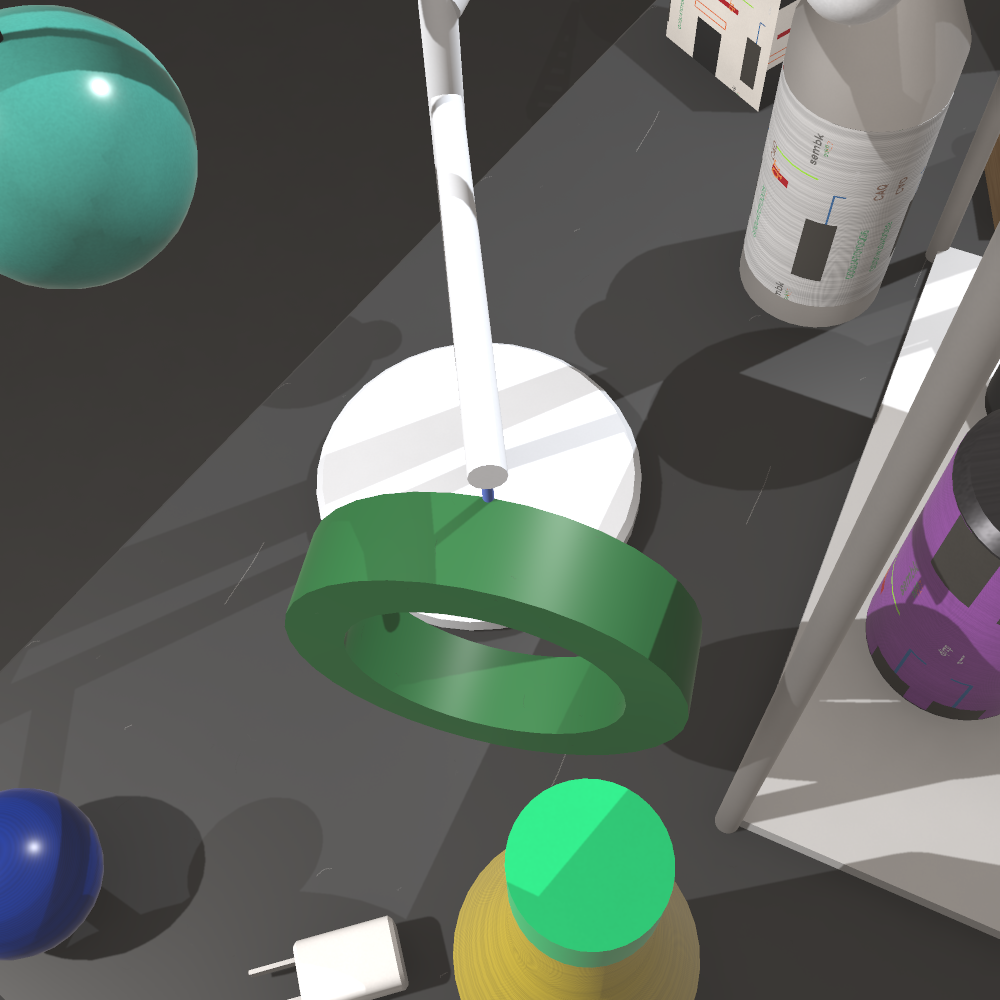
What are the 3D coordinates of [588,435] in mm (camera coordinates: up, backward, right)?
(27, -512, 38)

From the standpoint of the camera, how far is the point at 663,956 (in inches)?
10.33

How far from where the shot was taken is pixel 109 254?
28.4 cm

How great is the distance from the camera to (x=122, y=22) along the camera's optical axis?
1.868 metres

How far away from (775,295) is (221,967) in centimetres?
36.3

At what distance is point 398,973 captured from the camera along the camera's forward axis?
0.403 meters

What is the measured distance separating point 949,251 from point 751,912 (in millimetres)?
320

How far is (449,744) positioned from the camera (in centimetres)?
46.1

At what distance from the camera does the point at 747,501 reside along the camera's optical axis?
0.510 metres

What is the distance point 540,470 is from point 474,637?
7.6 centimetres

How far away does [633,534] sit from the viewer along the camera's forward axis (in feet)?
1.654

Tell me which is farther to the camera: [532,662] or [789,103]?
[789,103]

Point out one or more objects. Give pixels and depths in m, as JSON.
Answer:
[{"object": "plug", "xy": [347, 963], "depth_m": 0.405}, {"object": "bottle", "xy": [579, 906], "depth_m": 0.208}]

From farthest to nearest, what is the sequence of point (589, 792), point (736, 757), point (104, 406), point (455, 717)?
point (104, 406) → point (736, 757) → point (455, 717) → point (589, 792)

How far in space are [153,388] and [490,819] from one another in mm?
1188

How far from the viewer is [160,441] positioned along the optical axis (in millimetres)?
1482

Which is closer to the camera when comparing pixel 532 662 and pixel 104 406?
pixel 532 662

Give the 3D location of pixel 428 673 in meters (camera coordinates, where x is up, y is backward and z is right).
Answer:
(-0.051, -0.352, -0.021)
